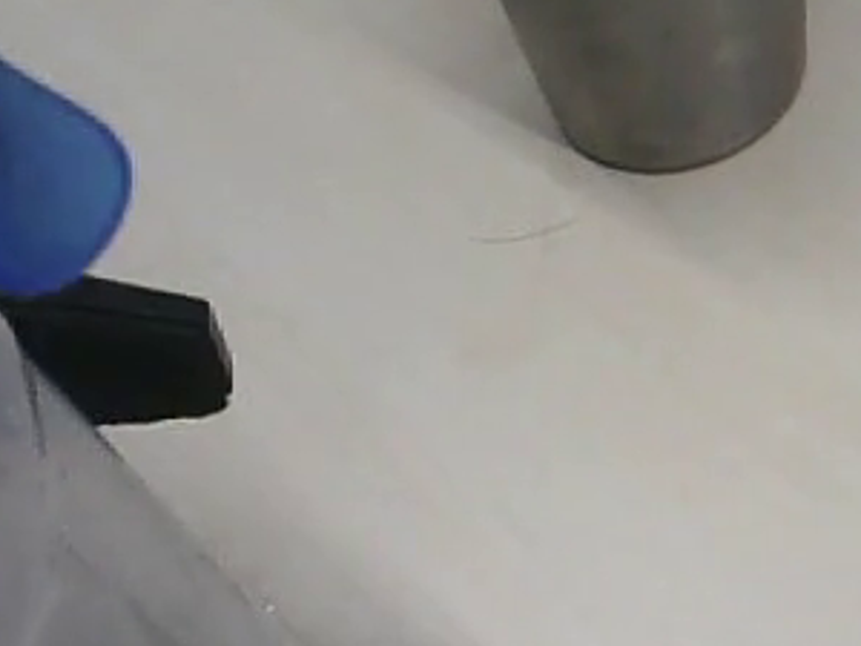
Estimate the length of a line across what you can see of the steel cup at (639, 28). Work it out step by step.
True size ≈ 6.2 cm
Opposite edges: (512, 28), (805, 28)
Size in the image = 805 − 512 = 293 px
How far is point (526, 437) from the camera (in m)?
0.29
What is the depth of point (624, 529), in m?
0.27
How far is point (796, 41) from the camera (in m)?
0.30
